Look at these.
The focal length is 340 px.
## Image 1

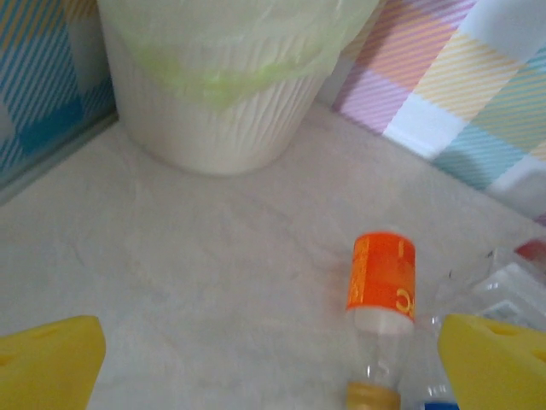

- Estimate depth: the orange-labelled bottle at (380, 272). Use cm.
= 28.9
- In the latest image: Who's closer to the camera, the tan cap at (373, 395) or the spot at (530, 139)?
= tan cap at (373, 395)
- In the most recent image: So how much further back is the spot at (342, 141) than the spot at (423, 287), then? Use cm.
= 11.1
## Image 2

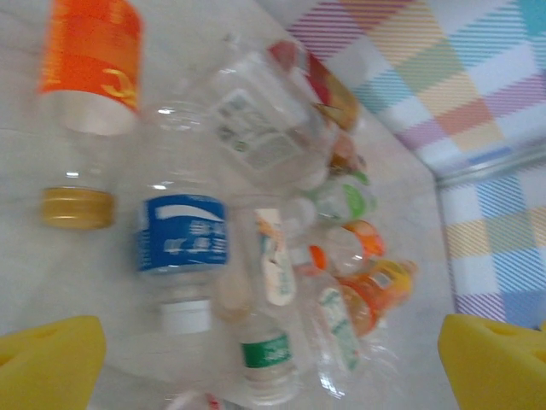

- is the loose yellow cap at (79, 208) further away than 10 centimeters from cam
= yep
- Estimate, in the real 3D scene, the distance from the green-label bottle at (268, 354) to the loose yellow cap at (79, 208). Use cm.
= 16.9
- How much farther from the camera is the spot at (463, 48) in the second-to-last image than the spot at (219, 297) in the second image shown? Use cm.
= 10.7
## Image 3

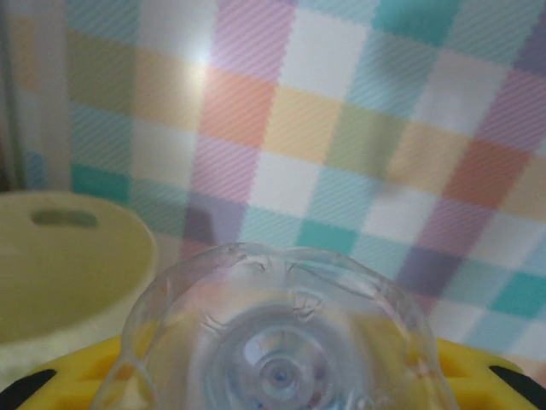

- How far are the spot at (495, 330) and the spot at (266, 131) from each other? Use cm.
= 53.4
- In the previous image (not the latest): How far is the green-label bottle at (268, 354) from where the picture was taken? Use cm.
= 25.6
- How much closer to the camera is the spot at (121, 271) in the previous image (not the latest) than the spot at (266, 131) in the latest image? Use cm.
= 20.9
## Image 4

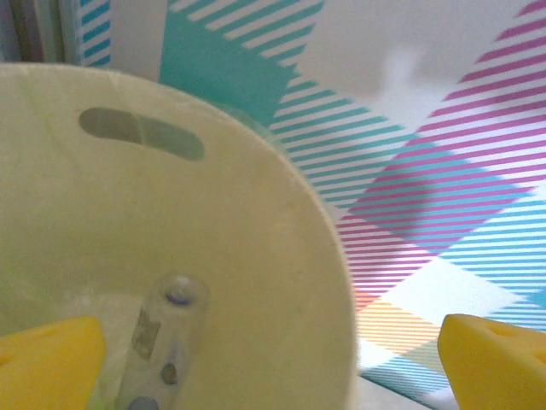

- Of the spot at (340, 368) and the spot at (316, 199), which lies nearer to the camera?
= spot at (340, 368)
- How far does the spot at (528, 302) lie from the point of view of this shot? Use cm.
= 29.1
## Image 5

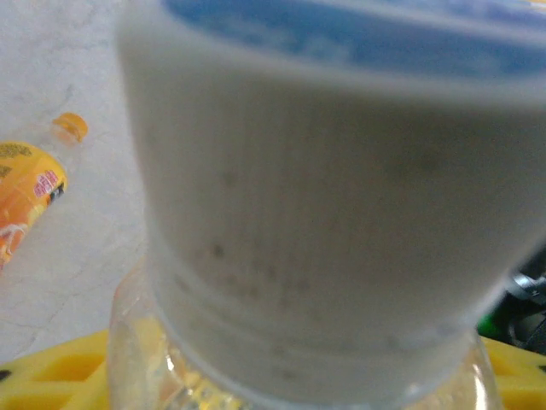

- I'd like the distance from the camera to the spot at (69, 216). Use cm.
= 34.5
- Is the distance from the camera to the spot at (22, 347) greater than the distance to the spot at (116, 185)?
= nope
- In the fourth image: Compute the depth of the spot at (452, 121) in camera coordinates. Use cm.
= 20.4
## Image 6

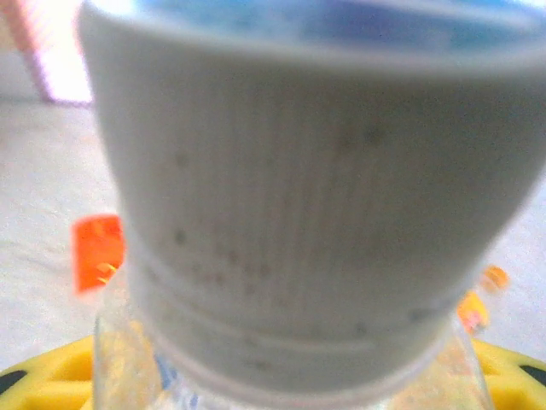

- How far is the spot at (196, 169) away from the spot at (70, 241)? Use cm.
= 33.5
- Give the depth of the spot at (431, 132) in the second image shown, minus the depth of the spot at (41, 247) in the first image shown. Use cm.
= 43.8
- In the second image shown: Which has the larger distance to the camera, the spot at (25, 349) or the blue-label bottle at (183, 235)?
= blue-label bottle at (183, 235)
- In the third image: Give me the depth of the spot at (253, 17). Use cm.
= 38.4
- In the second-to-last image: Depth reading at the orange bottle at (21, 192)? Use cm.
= 25.9
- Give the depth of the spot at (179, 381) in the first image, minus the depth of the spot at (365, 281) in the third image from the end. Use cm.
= -8.7
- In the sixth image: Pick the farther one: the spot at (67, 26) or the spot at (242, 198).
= spot at (67, 26)
